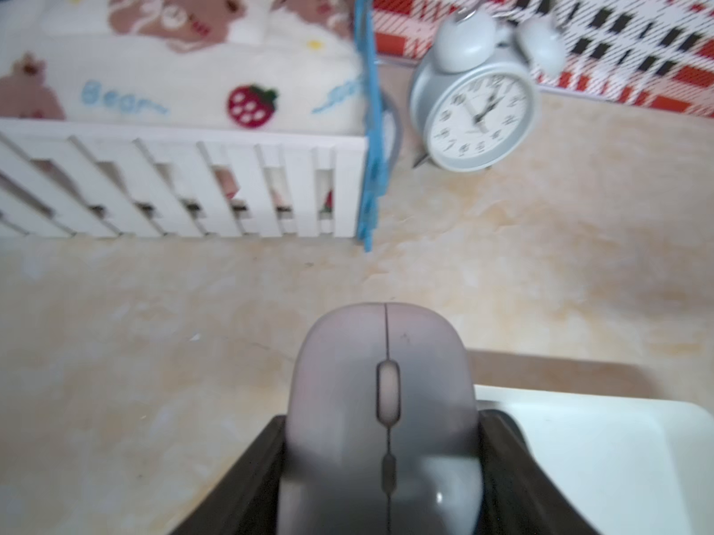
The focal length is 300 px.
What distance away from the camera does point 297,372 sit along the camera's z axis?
3.53 inches

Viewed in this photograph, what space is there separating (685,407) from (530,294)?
13.4 centimetres

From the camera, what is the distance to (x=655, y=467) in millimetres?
231

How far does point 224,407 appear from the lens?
0.222 m

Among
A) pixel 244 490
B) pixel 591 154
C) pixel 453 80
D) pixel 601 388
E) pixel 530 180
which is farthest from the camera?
pixel 591 154

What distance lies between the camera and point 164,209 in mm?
225

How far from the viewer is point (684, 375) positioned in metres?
0.265

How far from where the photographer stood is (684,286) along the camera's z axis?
0.992ft

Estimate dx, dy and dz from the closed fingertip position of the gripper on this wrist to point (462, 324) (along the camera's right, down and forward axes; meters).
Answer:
(0.087, -0.002, 0.166)

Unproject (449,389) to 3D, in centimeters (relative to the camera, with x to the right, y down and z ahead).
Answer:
(2.7, 3.3, 8.6)

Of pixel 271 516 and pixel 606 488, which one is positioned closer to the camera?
pixel 271 516

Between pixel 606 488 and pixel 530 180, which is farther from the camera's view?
pixel 530 180

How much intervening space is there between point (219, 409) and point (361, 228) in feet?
0.536

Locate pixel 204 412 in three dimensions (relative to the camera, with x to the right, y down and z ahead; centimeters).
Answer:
(-10.5, 9.5, 22.0)

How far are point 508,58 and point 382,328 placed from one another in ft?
0.793

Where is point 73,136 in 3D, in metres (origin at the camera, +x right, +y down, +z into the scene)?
(-0.148, -0.065, 0.170)

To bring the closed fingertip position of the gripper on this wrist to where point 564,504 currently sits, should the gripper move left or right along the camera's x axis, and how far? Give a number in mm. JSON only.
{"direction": "right", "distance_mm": 34}

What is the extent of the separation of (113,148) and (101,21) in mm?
101

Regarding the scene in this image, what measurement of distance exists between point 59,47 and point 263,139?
0.152 m

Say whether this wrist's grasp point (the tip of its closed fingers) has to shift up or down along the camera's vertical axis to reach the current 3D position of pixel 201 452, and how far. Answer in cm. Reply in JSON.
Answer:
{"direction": "down", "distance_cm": 6.6}

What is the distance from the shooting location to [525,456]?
7.1cm

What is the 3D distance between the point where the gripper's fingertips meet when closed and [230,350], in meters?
0.174

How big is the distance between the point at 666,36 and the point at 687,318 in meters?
0.365

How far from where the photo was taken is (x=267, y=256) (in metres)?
0.266

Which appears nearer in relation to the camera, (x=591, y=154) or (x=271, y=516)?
(x=271, y=516)

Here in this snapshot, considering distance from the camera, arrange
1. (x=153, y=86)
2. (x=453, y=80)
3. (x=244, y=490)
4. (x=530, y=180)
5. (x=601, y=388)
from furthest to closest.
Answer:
(x=530, y=180), (x=601, y=388), (x=453, y=80), (x=153, y=86), (x=244, y=490)

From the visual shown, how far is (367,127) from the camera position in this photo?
212 mm
